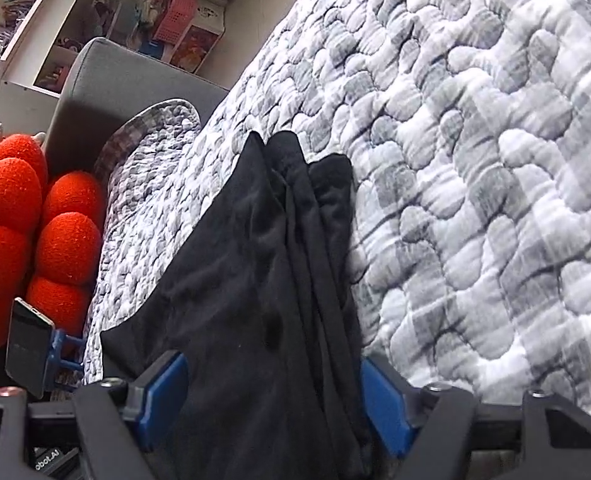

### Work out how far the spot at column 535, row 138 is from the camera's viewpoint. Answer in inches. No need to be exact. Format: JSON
{"estimate_in": 5}

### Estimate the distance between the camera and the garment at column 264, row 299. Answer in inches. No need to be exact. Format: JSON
{"estimate_in": 7}

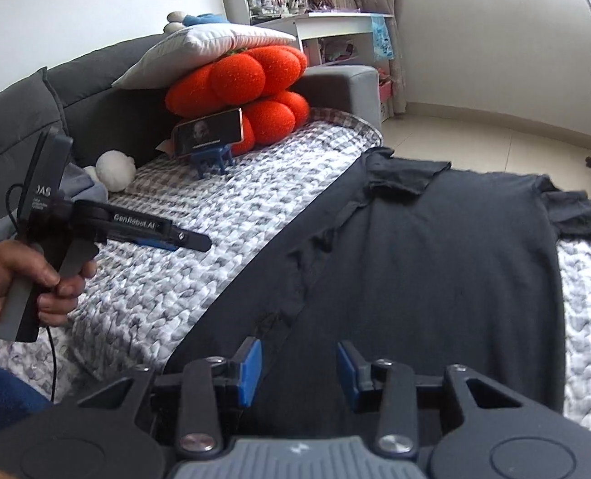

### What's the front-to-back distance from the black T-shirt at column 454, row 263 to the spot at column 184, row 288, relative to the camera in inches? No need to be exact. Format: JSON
{"estimate_in": 2}

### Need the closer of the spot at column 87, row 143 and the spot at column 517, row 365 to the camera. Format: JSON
{"estimate": "spot at column 517, row 365"}

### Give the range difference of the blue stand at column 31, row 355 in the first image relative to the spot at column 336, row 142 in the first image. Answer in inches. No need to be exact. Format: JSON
{"estimate_in": 15}

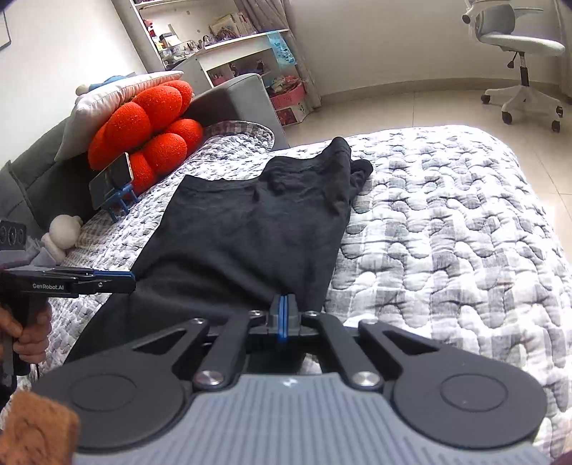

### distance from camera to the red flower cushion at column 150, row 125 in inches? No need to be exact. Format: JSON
{"estimate_in": 23}

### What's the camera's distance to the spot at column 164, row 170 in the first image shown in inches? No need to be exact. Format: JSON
{"estimate_in": 26}

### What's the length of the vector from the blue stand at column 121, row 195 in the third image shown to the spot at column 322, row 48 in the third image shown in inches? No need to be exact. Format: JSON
{"estimate_in": 76}

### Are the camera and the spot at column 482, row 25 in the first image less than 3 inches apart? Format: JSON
{"estimate": false}

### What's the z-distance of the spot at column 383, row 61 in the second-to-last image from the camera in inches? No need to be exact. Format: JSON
{"estimate_in": 77}

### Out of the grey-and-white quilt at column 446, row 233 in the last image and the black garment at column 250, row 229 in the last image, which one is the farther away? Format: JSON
{"estimate": "black garment"}

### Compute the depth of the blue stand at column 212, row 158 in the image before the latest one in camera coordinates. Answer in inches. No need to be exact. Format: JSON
{"estimate_in": 29}

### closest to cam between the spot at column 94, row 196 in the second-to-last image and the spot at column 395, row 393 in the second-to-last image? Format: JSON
{"estimate": "spot at column 395, row 393 in the second-to-last image"}

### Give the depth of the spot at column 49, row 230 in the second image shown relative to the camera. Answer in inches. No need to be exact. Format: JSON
{"estimate_in": 9}

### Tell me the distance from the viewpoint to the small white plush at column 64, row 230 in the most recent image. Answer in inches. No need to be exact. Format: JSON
{"estimate_in": 23}

